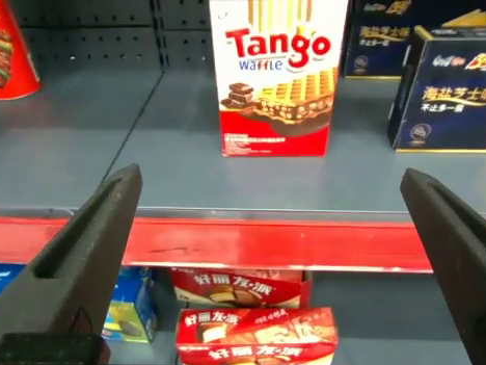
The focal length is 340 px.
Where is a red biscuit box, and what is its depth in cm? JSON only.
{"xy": [268, 337], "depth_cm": 50.9}
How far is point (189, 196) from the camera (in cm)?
29.2
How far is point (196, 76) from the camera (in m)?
0.472
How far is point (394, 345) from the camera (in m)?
0.611
